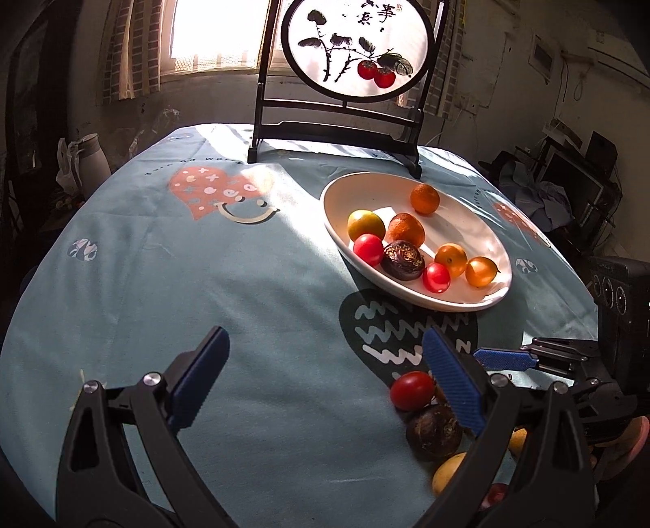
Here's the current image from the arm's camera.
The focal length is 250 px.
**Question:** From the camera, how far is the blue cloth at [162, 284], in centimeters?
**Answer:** 19 centimeters.

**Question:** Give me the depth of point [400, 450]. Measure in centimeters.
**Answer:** 13 centimeters.

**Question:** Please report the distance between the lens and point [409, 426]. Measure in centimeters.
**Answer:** 13 centimeters.

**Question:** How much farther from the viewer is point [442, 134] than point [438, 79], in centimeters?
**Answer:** 29 centimeters.

